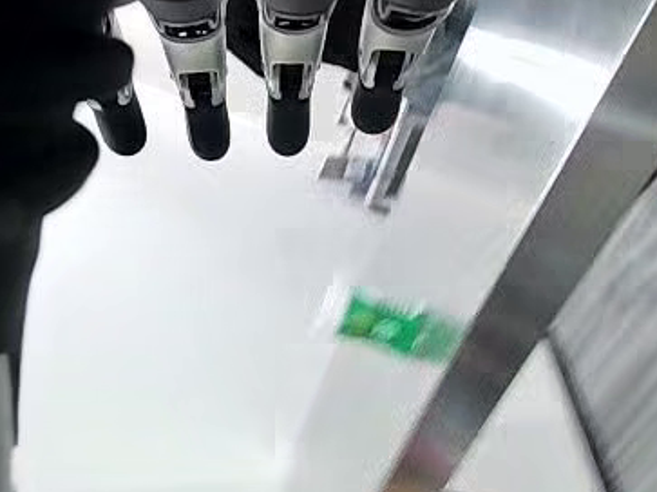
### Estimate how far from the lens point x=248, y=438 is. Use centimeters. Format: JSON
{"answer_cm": 110.5}

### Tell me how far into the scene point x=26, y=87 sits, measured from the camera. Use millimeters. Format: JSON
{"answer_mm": 49}

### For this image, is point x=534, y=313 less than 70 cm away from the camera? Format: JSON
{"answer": true}

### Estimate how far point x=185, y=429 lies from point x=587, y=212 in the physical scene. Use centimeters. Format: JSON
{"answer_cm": 92.6}

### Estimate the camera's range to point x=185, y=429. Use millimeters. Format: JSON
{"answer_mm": 1067}

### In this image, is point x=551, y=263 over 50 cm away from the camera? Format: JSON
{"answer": false}

